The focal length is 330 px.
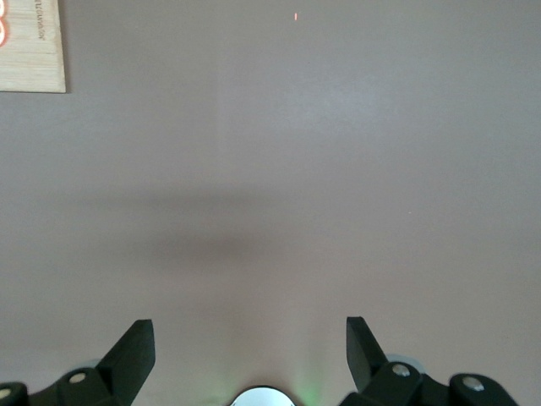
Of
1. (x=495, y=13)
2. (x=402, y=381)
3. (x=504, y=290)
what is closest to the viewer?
(x=402, y=381)

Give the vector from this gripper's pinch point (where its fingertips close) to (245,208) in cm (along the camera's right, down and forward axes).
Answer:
(-4.1, -5.2, 46.5)

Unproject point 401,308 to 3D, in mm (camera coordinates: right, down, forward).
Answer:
(264, 212, 664)

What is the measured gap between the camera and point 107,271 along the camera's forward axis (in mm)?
658

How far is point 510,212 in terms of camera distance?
0.622 metres

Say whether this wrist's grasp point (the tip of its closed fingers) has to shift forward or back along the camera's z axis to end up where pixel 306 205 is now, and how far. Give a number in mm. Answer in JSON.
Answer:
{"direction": "forward", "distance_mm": 462}

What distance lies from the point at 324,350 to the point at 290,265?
20.4 centimetres

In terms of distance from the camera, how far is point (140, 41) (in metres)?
0.574

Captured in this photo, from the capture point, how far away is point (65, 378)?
103 mm

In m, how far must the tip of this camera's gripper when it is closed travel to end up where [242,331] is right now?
0.558

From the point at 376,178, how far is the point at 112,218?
51.4 cm

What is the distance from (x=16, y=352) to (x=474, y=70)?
1.070m

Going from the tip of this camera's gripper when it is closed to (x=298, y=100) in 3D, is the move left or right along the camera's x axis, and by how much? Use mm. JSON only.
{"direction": "right", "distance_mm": 58}

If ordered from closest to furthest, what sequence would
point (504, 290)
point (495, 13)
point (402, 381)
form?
point (402, 381) < point (495, 13) < point (504, 290)

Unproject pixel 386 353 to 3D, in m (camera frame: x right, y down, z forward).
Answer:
(0.240, 0.315, 0.685)

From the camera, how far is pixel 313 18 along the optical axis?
0.562 meters

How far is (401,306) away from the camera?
663 mm

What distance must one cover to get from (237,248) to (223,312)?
0.468 ft

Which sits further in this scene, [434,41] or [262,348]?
[262,348]

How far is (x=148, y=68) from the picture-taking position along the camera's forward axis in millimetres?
582

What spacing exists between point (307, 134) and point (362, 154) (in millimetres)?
108

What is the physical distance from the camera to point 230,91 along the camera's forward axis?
588 mm

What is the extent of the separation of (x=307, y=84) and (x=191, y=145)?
23.8 cm

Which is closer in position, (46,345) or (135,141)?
(135,141)

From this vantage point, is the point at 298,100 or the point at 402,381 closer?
the point at 402,381

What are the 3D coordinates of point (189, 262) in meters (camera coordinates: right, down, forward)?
(-0.165, 0.116, 0.652)

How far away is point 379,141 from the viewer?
601 mm
